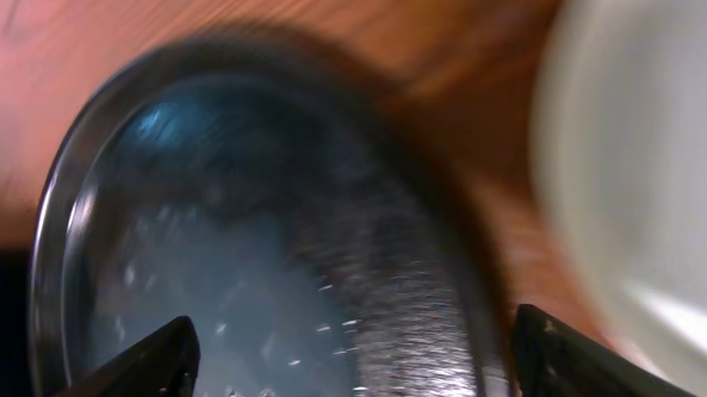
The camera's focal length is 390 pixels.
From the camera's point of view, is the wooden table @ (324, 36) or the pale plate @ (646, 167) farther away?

wooden table

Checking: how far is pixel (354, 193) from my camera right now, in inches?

7.1

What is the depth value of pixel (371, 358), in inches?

6.9

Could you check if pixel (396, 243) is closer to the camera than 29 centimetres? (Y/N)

Y

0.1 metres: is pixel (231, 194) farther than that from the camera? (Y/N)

Y

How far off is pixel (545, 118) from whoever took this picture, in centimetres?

14.7

